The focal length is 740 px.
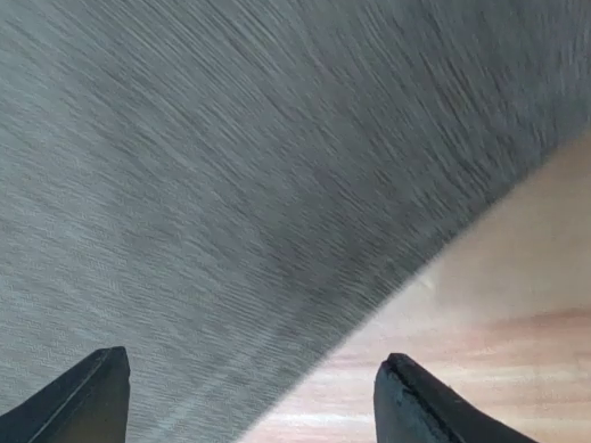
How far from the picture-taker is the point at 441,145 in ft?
0.486

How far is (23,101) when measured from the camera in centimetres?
17.4

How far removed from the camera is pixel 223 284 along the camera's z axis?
0.179m

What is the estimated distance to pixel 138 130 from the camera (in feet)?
0.551

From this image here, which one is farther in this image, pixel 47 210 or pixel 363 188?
pixel 47 210

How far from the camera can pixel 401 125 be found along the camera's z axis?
14.9 centimetres

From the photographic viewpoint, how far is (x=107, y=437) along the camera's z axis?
0.416 feet

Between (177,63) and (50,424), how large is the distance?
0.086 metres

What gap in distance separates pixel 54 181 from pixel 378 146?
0.272 ft

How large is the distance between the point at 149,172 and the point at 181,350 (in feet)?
0.166

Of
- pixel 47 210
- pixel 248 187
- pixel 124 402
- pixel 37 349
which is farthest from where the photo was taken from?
pixel 37 349

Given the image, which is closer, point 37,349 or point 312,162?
point 312,162

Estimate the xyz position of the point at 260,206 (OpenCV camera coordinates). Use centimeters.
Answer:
(-0.8, -0.3, 16.7)

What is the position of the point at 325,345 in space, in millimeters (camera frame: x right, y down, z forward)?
(7, 30, 178)

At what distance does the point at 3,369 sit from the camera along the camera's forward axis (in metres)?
0.220

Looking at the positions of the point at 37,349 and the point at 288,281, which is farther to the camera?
the point at 37,349

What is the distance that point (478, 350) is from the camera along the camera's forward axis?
0.542 feet

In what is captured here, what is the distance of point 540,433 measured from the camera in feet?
0.558

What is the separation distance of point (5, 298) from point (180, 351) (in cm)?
5.6

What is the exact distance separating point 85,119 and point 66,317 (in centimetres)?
6.1

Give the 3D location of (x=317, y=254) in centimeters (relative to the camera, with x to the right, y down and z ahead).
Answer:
(0.5, 0.8, 16.7)

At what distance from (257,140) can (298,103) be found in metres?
0.013

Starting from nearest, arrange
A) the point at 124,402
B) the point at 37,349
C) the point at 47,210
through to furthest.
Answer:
the point at 124,402
the point at 47,210
the point at 37,349
